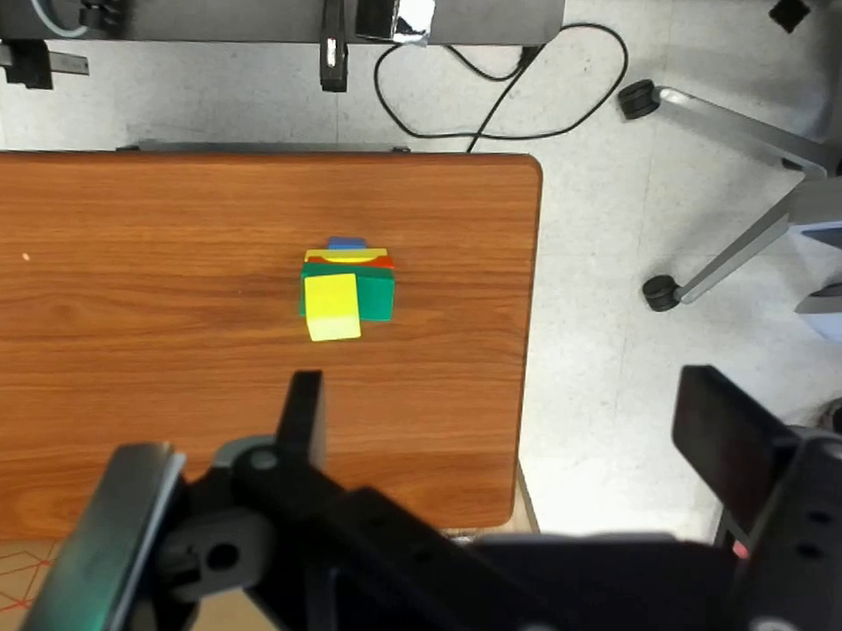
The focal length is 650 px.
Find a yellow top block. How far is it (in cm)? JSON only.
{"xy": [328, 289], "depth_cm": 35.9}
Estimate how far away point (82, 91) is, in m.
1.132
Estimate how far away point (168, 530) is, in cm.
10.0
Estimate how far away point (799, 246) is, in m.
1.287
